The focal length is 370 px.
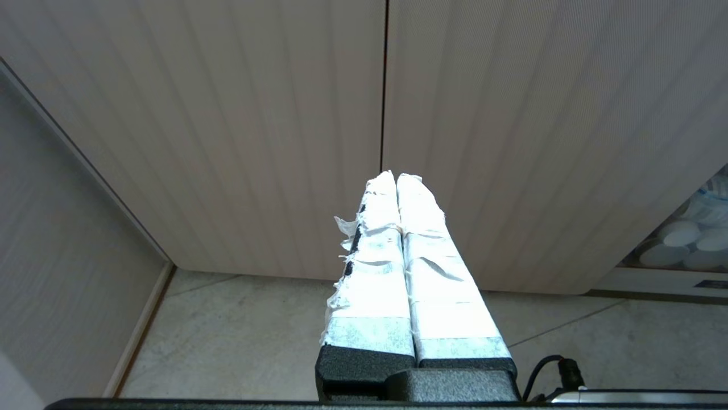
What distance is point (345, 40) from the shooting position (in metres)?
0.358

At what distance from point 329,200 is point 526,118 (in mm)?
292

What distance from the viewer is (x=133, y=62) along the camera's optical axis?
39.5 centimetres

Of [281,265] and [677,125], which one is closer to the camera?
[677,125]

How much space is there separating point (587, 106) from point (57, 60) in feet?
1.892

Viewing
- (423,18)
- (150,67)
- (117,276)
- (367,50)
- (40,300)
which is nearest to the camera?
(423,18)

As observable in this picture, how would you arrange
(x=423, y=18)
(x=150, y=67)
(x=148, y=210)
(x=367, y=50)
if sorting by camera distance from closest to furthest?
(x=423, y=18) < (x=367, y=50) < (x=150, y=67) < (x=148, y=210)

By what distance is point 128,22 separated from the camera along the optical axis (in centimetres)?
36.0

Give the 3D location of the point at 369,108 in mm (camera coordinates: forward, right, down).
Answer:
(420, 6, -115)

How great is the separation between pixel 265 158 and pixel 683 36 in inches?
18.02

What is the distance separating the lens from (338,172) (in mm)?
510

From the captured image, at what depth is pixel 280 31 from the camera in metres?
0.354

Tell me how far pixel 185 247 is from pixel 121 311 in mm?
161

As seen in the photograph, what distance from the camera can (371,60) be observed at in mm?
372

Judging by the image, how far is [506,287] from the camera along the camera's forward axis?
74.2cm

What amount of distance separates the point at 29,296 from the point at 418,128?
0.577 m

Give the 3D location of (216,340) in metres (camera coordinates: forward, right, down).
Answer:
(0.747, -0.299, 0.264)

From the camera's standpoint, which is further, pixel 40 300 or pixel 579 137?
pixel 40 300

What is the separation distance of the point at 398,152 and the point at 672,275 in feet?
2.074

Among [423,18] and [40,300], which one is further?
[40,300]

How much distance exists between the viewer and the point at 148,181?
556 mm

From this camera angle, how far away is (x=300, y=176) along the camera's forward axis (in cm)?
52.3

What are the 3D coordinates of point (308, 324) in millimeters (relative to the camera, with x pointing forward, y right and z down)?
(765, -115, 237)
